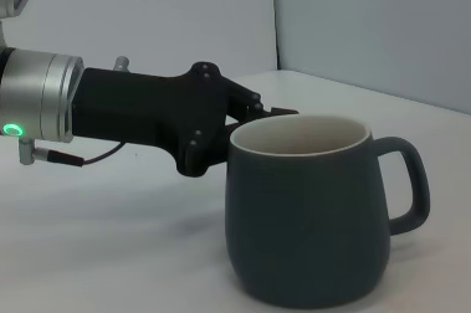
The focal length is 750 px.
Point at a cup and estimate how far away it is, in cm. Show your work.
Location: (312, 224)
Edges: (322, 308), (331, 116)
Span in the image = sqrt((331 - 322)^2 + (308 - 116)^2) = 192 px
Actual span: about 11.2 cm
Depth = focal length * actual span / span in the image = 750 * 11.2 / 192 = 43.8 cm
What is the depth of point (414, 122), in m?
0.726
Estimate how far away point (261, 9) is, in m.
0.982
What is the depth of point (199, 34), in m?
0.946
